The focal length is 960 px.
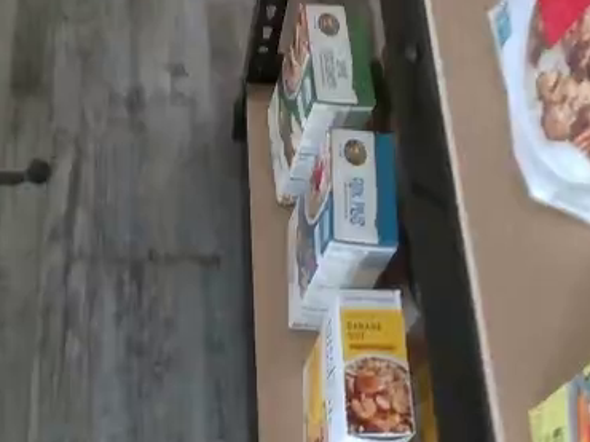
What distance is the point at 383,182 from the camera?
895 mm

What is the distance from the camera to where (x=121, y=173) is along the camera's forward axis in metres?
1.186

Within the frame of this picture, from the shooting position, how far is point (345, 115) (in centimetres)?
94.1

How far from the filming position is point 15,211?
114.0 cm

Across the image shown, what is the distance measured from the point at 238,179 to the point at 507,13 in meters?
0.838

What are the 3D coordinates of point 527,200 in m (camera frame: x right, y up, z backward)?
(0.090, 0.008, -0.367)

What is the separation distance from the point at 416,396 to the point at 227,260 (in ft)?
0.980

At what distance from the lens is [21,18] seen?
1287mm

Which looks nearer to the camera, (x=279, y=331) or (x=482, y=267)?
(x=482, y=267)

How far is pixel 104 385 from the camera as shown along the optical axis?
1050 millimetres

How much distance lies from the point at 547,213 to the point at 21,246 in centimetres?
85.6

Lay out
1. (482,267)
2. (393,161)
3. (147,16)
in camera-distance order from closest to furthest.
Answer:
(482,267), (393,161), (147,16)

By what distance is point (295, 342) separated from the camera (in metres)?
1.031

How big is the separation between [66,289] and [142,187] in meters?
0.158

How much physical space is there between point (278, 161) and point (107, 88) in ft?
0.940

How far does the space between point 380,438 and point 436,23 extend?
1.502 ft

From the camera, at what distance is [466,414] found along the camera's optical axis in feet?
1.156

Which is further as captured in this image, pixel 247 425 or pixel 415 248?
pixel 247 425

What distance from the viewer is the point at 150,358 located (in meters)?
1.072

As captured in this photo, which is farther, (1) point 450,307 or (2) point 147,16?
(2) point 147,16

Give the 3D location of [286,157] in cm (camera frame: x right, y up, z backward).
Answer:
(-1.0, 7.0, -105.1)

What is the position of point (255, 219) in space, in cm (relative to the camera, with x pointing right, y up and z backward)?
(-4.5, 0.2, -110.2)

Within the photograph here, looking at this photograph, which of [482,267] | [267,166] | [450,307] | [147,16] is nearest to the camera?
[482,267]
